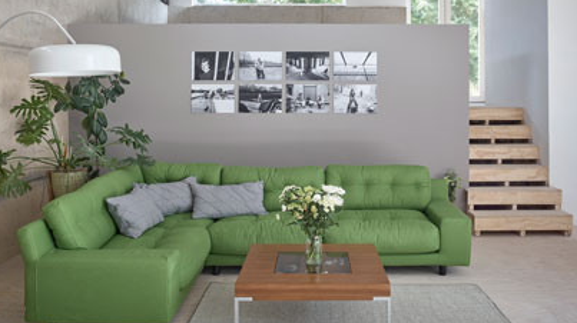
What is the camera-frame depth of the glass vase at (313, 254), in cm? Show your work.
Opposite edges: (313, 236), (315, 273)
True span across the view ~ 23.9 cm
Span in the image = sqrt((315 - 313)**2 + (273 - 236)**2) = 37 px
Focal length ~ 640 px
Distance = focal length * true span / span in the image = 640 * 23.9 / 37 = 413.4 cm
